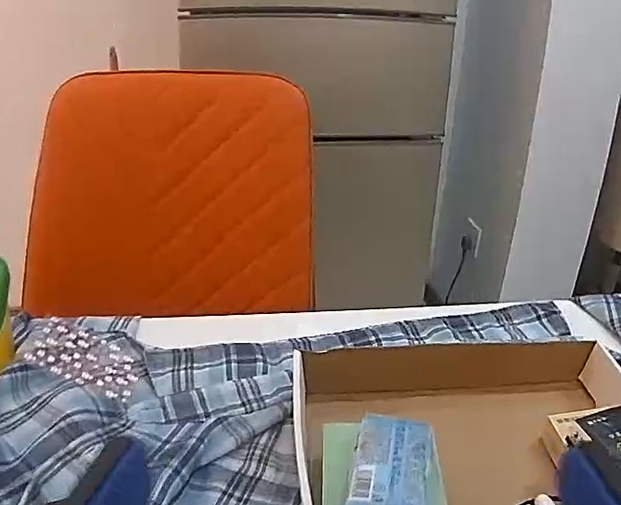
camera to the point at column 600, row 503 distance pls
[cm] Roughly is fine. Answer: 9cm
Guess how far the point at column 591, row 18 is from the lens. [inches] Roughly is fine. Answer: 44in
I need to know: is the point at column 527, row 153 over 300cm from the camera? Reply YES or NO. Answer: NO
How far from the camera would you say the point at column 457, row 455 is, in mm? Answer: 359mm
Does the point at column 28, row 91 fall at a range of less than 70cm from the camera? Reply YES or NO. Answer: NO
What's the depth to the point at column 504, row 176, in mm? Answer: 1384mm
